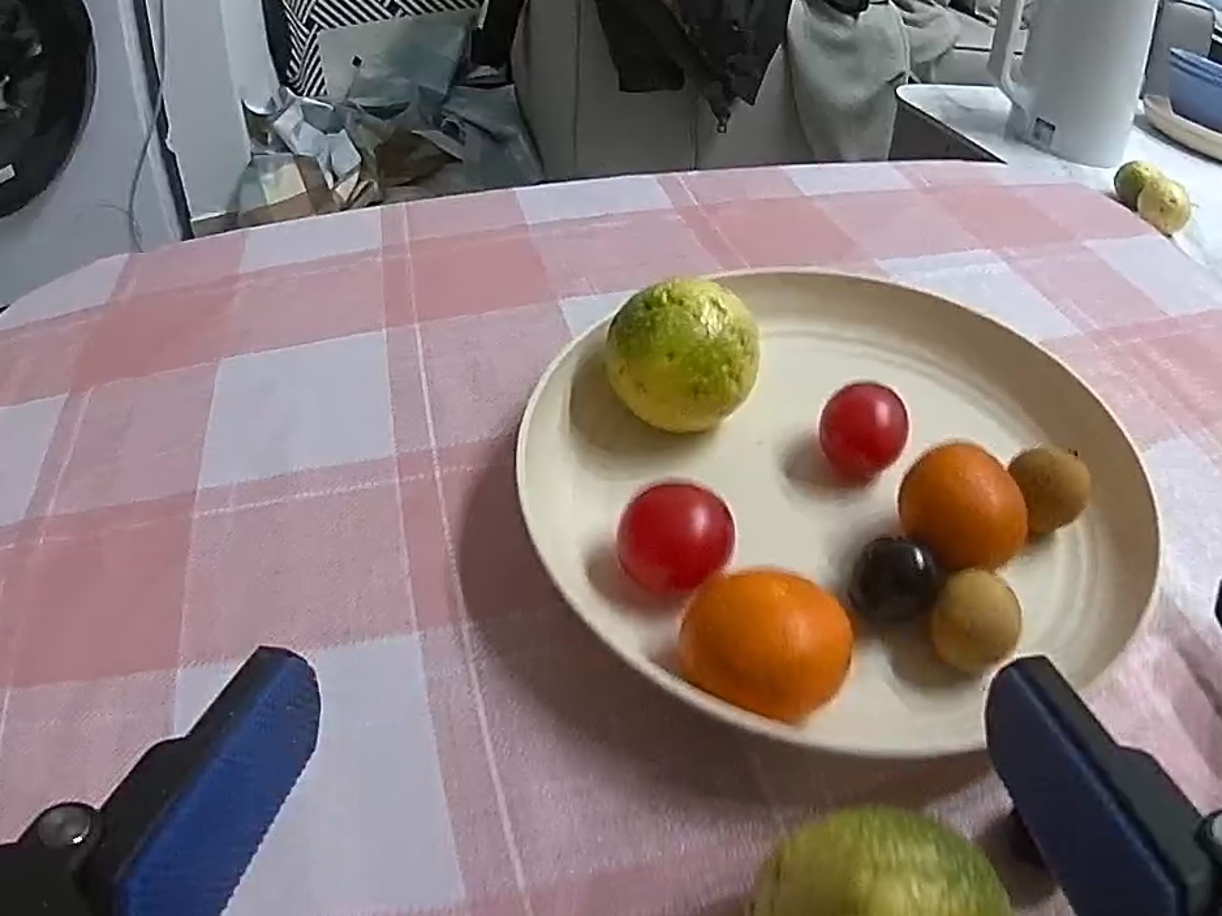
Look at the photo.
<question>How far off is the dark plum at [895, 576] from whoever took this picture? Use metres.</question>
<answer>0.199</answer>
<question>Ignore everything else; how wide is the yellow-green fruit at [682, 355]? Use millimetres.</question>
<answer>50</answer>
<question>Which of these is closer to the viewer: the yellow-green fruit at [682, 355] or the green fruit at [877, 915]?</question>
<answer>green fruit</answer>
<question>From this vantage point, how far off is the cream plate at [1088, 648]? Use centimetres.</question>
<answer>19.1</answer>
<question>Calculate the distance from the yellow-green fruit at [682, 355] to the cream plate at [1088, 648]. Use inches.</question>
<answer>5.7</answer>
